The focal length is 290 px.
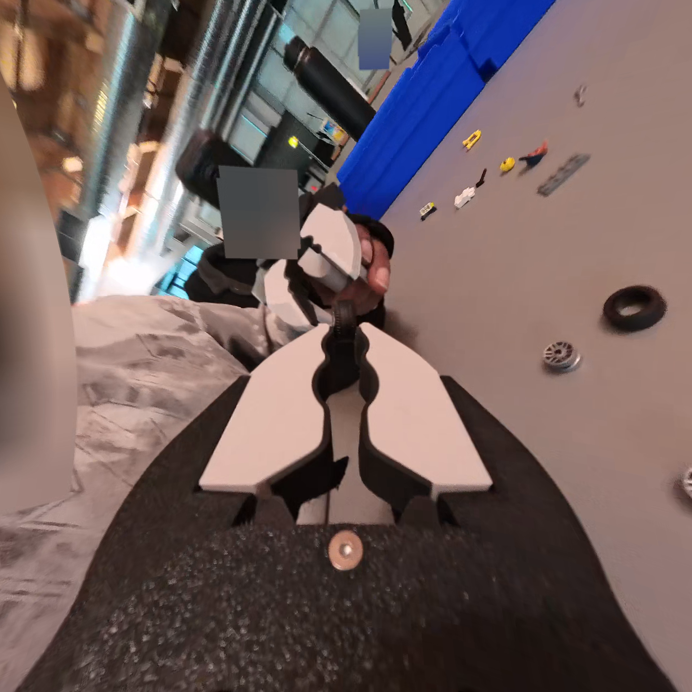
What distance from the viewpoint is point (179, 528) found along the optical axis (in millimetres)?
56

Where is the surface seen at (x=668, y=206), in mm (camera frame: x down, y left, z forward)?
(-74, -170, 153)

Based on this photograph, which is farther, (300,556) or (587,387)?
(587,387)

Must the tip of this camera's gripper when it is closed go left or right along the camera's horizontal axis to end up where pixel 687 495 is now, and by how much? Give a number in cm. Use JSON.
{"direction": "right", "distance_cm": 11.9}

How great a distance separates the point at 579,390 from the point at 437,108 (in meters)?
0.53

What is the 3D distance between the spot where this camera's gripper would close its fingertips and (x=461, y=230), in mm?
237

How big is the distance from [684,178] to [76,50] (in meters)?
4.72

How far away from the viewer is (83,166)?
308.1 cm

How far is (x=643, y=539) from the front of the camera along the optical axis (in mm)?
104

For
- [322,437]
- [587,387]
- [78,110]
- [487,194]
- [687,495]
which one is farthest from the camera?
[78,110]

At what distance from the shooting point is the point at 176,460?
68mm

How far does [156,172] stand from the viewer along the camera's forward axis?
4.49 m

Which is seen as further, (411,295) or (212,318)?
(212,318)

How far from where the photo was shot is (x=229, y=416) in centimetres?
8.0

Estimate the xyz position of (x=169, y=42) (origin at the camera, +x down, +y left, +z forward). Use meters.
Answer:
(-4.003, 2.321, 3.827)

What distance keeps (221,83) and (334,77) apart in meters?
5.51

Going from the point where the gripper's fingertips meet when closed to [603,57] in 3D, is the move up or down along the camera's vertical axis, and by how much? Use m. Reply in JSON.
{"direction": "up", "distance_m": 0.249}

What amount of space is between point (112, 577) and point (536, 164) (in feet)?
1.18

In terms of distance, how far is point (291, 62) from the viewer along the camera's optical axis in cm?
74.2

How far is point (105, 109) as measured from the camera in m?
2.79

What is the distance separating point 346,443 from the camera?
29.0 centimetres

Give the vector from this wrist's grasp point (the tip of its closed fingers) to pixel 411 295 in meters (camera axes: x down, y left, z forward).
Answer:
(-0.049, -0.074, 0.186)

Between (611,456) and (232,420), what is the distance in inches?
5.97

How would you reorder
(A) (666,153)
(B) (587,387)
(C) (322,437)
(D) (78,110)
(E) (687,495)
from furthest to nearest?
1. (D) (78,110)
2. (A) (666,153)
3. (B) (587,387)
4. (E) (687,495)
5. (C) (322,437)

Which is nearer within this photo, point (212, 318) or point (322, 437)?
point (322, 437)

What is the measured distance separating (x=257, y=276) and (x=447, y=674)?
0.25 meters

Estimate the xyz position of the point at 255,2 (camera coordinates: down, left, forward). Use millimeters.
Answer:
(-5072, 1339, 4289)
